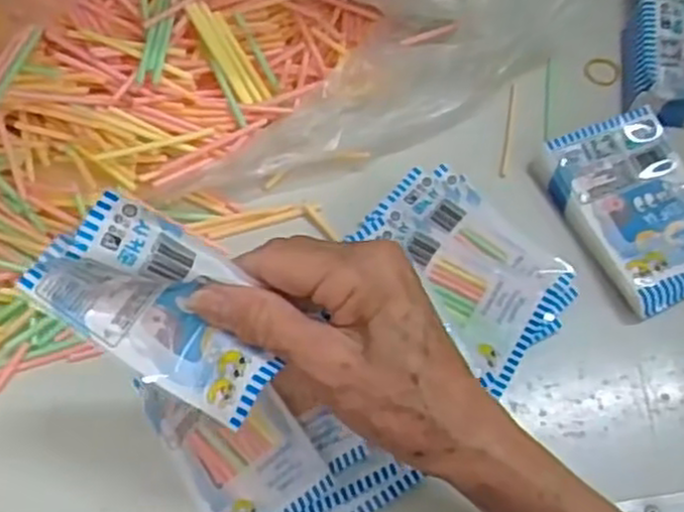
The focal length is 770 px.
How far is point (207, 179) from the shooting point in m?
0.41

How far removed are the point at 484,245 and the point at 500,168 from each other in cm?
6.4

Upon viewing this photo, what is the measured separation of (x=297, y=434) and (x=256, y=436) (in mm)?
20

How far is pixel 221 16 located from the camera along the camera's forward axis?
42.8 cm

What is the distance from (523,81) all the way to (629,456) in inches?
8.92

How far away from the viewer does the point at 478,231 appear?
0.40 m

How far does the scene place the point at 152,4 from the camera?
0.43 metres

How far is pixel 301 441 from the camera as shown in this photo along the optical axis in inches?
13.99

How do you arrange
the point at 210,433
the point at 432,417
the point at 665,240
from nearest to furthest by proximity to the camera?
the point at 432,417
the point at 210,433
the point at 665,240

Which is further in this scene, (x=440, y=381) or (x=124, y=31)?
(x=124, y=31)

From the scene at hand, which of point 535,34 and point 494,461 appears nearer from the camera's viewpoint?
point 494,461

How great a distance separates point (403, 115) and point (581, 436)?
19.4cm

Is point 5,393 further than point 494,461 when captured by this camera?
Yes

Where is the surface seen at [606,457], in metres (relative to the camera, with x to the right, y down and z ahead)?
(0.132, 0.100, 0.378)

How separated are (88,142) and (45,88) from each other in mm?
37

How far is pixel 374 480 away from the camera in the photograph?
0.36 metres

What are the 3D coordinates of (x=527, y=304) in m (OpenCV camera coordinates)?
(0.092, 0.024, 0.379)

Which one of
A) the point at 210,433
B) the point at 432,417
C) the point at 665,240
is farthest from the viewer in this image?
the point at 665,240

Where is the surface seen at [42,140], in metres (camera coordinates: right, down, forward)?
(-0.160, -0.062, 0.415)

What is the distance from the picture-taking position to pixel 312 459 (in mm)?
352

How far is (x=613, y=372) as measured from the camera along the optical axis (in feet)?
1.27

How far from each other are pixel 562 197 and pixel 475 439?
0.19m

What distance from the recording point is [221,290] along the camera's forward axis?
11.38 inches
